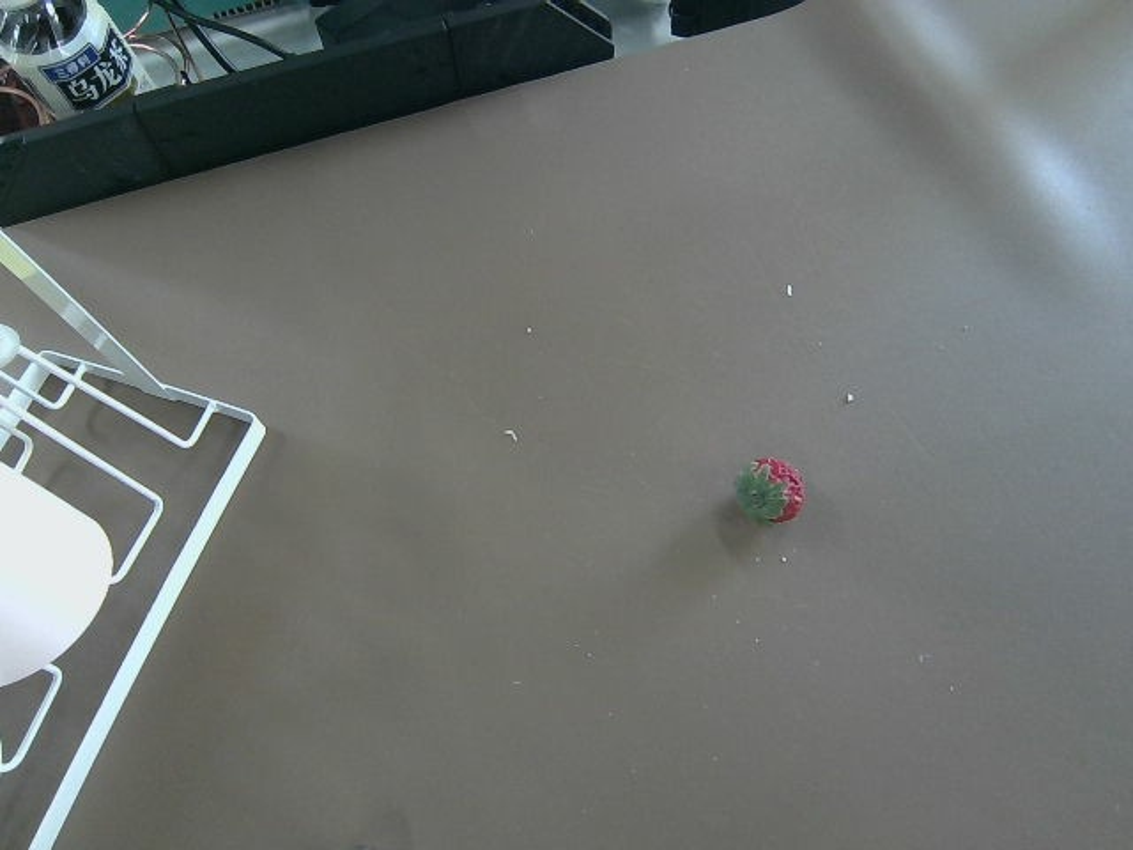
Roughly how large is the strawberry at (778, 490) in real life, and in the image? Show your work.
Actual size ≈ 3.1 cm
Edges: (737, 490), (804, 490)
Apparent size = 804 − 737 = 67 px
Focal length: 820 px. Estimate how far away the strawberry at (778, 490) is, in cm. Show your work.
Depth = focal length × actual size ÷ apparent size = 820 × 3.1 ÷ 67 = 37.9 cm
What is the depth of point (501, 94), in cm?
52.5
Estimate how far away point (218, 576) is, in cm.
39.8
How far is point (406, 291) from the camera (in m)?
0.465
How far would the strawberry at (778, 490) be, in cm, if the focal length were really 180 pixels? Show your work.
Depth = focal length × actual size ÷ apparent size = 180 × 3.1 ÷ 67 = 8.3 cm
